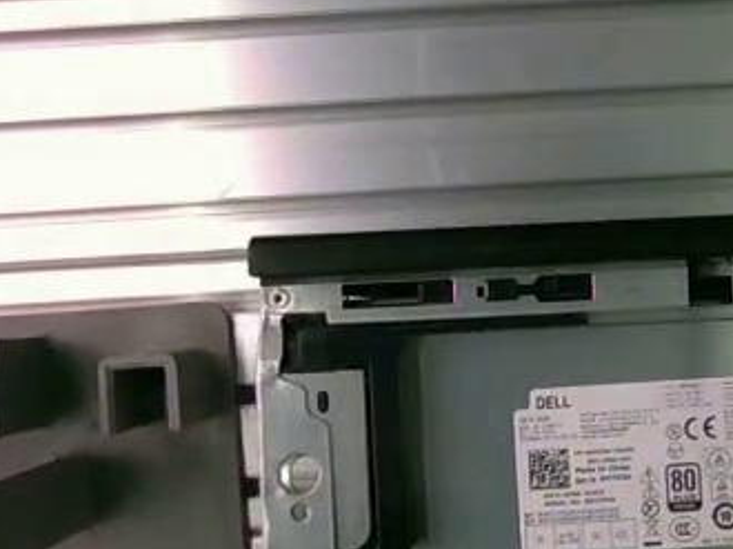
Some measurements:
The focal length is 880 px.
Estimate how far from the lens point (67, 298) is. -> Point (67, 298) appears at a camera distance of 15.6in.
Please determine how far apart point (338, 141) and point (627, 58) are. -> A string stretched from point (338, 141) to point (627, 58) would measure 5.1in.
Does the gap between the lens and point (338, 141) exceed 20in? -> nope
